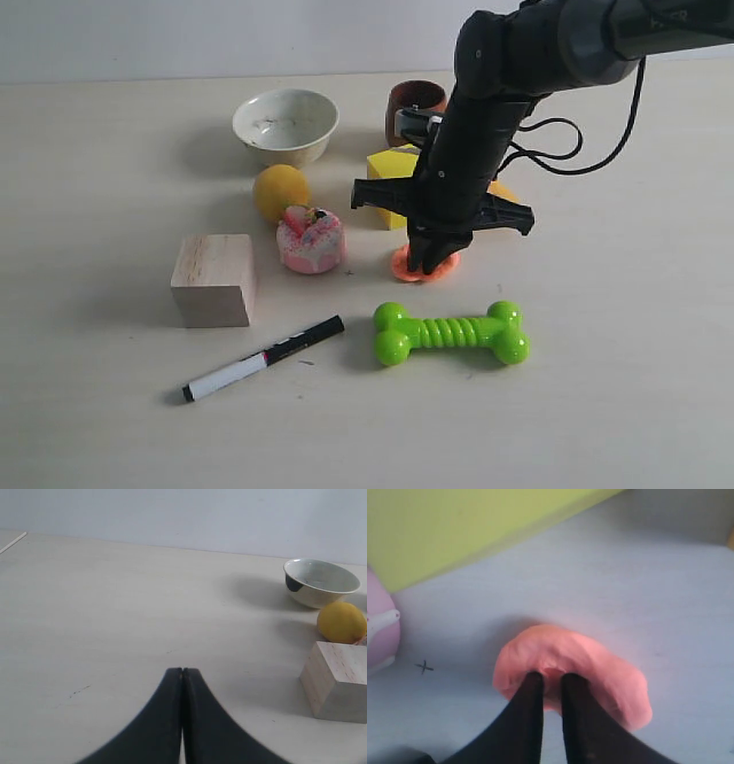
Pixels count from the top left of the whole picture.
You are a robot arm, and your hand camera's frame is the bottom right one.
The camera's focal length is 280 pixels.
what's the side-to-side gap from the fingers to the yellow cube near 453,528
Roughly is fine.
Should be 2 centimetres to the left.
